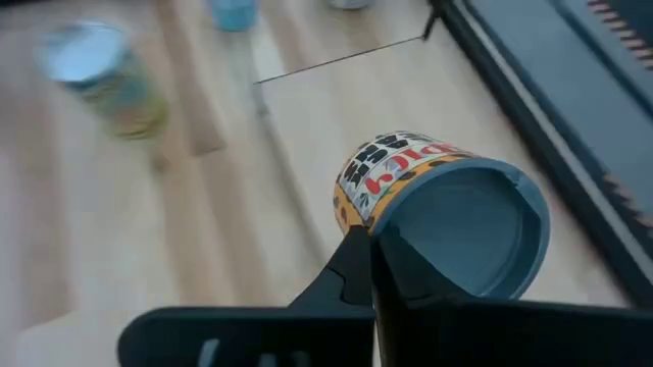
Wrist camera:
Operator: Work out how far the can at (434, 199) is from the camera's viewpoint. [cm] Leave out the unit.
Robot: 12.1
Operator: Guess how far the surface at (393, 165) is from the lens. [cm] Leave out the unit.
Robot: 11.5
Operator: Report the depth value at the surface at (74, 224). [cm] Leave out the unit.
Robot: 32.1
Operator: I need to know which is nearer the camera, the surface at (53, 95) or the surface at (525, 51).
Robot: surface at (53, 95)
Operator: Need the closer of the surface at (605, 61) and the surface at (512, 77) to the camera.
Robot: surface at (512, 77)
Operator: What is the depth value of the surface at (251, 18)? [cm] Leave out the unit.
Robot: 41.8
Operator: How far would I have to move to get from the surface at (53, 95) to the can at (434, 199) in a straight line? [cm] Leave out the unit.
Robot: 44.8
